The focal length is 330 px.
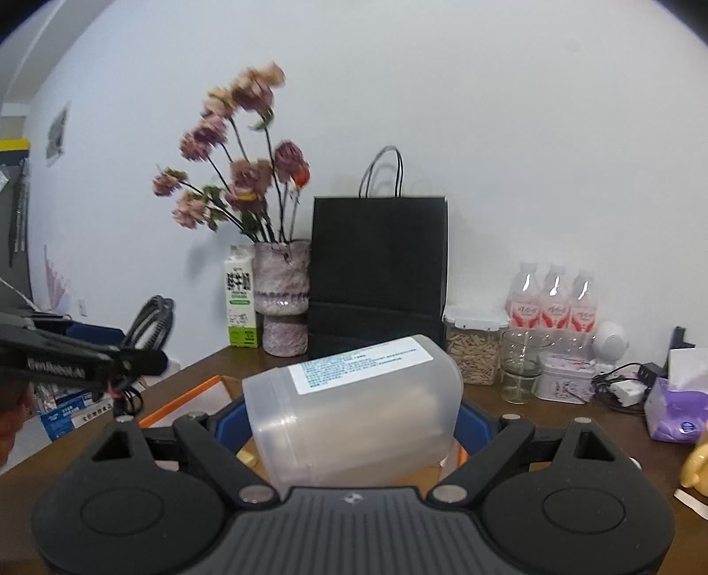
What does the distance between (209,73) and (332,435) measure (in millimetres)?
1059

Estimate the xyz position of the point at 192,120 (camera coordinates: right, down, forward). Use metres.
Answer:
(-0.482, -0.589, 0.757)

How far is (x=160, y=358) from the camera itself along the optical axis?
193 mm

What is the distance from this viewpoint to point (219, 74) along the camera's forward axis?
2.257 feet

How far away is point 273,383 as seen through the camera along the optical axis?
111mm

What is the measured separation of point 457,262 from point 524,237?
14.7cm

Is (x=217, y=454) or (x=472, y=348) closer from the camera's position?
(x=217, y=454)

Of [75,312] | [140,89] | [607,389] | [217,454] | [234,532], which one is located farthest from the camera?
[75,312]

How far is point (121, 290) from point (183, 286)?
1.348 feet

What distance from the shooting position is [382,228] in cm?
55.8

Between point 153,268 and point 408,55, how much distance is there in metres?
0.976

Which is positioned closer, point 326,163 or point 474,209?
point 474,209

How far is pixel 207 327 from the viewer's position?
2.993ft

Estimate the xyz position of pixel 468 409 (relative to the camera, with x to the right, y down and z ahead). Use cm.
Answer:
(4.3, 3.4, 11.5)

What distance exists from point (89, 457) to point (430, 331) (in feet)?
1.785

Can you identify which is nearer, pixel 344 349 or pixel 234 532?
pixel 234 532

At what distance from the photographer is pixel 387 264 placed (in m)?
0.567

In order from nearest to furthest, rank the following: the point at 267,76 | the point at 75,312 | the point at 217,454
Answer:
the point at 217,454 → the point at 267,76 → the point at 75,312

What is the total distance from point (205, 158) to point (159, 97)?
0.584 metres

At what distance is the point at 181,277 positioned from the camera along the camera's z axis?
0.906 metres

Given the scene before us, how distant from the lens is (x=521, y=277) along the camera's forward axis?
0.566 metres

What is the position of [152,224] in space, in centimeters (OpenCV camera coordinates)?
(-66.7, -31.3, 90.4)

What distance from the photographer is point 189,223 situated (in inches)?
22.30
